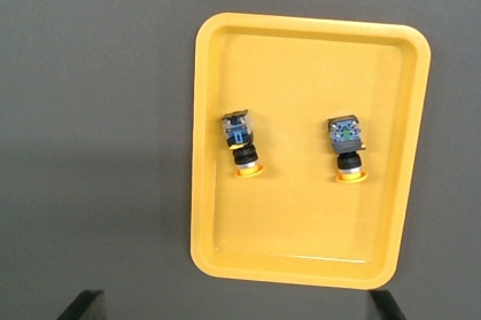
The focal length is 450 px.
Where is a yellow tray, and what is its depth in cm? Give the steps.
Location: (305, 228)
Endpoints: (295, 283), (315, 20)
Span in the image = sqrt((315 - 295)^2 + (283 - 20)^2) = 264 px
Actual span ≈ 33.0 cm
Depth = focal length * actual span / span in the image = 450 * 33.0 / 264 = 56.2 cm
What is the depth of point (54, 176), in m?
0.591
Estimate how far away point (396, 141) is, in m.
0.537
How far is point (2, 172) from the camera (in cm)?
59.4
